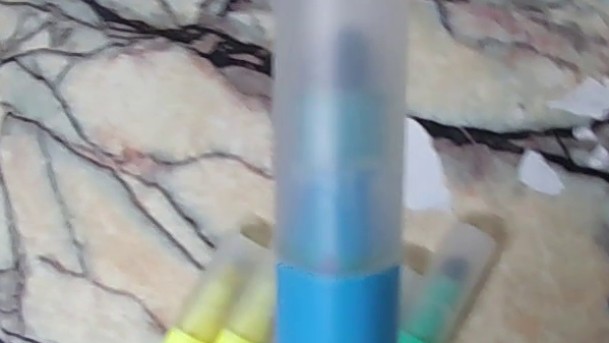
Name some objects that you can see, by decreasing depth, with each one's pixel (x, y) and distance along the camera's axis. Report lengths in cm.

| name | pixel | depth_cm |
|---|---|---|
| white paper scrap | [426, 187] | 21.1 |
| white paper scrap | [534, 171] | 20.4 |

